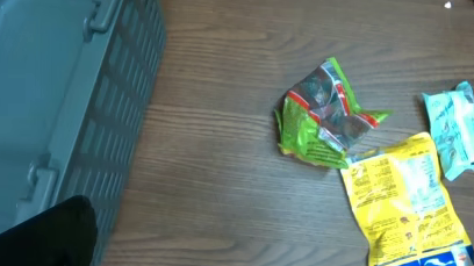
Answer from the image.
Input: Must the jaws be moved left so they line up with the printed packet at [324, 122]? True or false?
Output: False.
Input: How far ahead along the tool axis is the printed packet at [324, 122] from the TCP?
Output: 33.3 centimeters in the pointing direction.
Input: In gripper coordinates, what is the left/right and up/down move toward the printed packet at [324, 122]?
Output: Go 4.4 centimeters right and 17.8 centimeters down.
